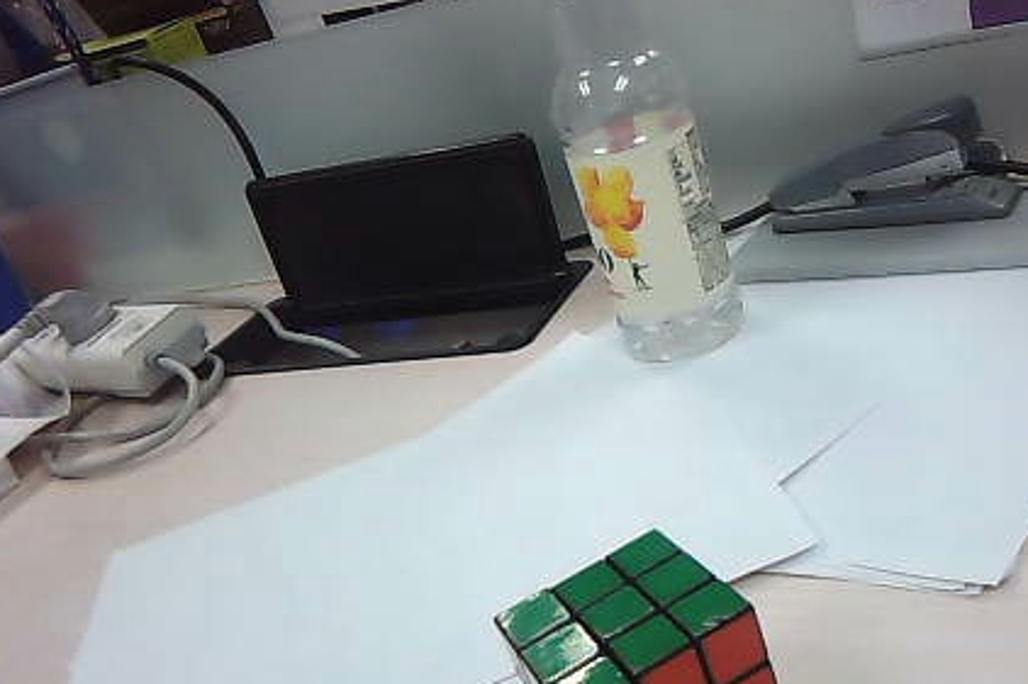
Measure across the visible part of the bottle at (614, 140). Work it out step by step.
Physical size ≈ 6.0 cm
Edge pixels: (567, 155), (690, 116)
Size in pixels = sqrt((690 - 567)^2 + (155 - 116)^2) = 129 px
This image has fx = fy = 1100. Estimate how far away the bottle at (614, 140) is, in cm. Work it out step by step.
Depth = focal length * physical size / size in pixels = 1100 * 6.0 / 129 = 51.2 cm
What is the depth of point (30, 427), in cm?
65.7
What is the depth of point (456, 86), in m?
0.711
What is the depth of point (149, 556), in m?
0.537
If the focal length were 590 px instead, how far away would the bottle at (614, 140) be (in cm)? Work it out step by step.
Depth = focal length * physical size / size in pixels = 590 * 6.0 / 129 = 27.4 cm
